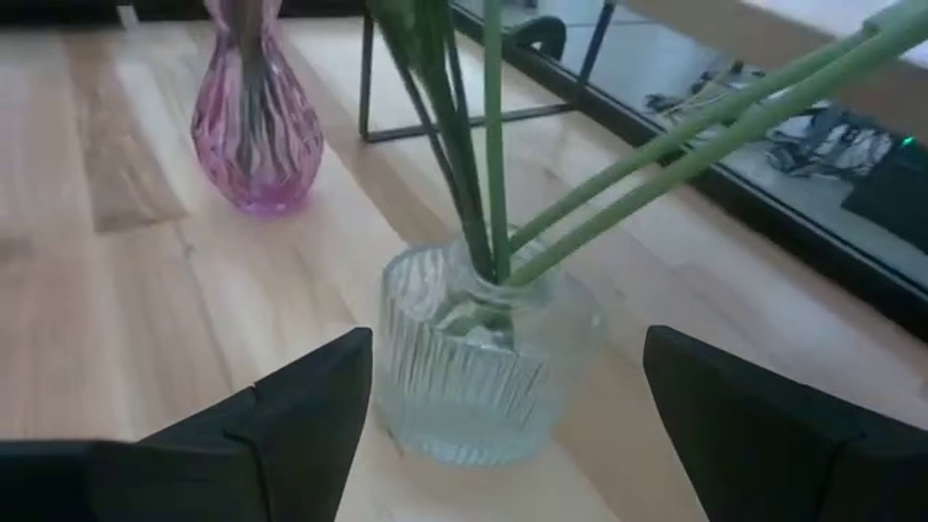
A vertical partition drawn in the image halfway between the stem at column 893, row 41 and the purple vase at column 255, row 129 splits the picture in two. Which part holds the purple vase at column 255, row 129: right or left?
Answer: left
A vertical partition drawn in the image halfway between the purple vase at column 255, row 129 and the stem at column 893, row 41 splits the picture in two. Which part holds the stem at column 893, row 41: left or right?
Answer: right
